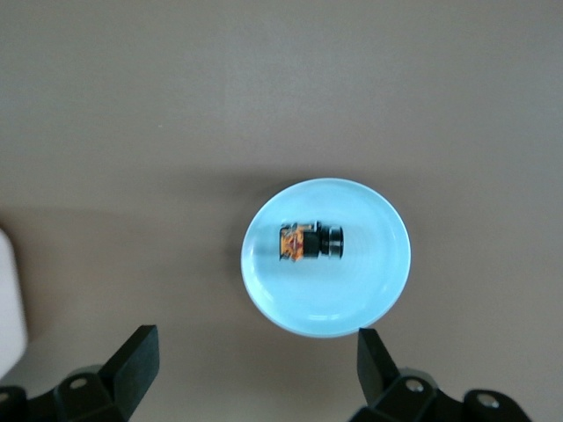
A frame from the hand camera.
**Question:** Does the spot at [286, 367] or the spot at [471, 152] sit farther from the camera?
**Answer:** the spot at [286, 367]

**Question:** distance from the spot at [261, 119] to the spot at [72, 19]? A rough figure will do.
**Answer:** ~8 inches

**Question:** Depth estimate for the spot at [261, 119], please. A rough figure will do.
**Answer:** ~14 inches

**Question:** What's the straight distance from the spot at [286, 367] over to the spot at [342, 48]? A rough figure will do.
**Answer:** ~15 inches

